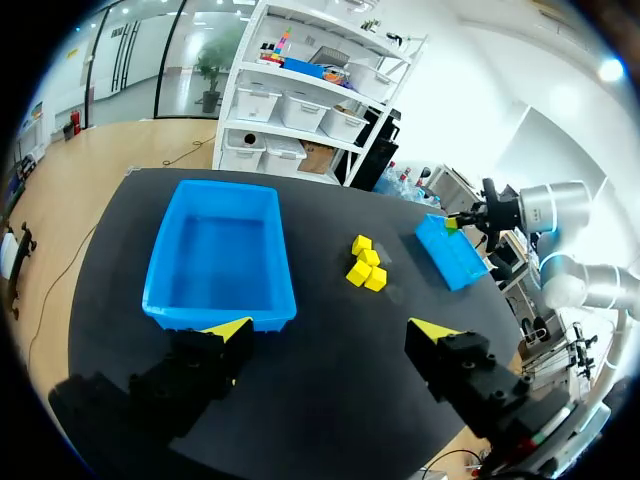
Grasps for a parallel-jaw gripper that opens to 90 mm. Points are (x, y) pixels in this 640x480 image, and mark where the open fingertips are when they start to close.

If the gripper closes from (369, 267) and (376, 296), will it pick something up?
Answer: No

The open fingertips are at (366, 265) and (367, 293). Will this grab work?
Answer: No

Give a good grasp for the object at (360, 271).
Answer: [[343, 277], [383, 289]]

